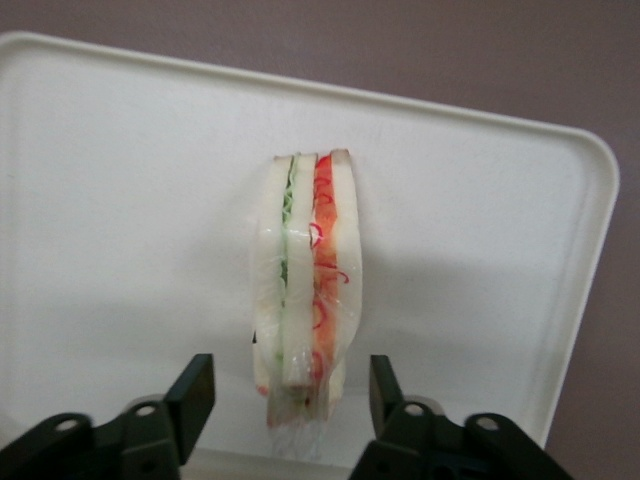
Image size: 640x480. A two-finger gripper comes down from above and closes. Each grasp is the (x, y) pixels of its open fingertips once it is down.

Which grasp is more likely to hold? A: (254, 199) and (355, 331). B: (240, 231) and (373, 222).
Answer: B

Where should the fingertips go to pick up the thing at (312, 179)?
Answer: [[236, 276], [378, 281]]

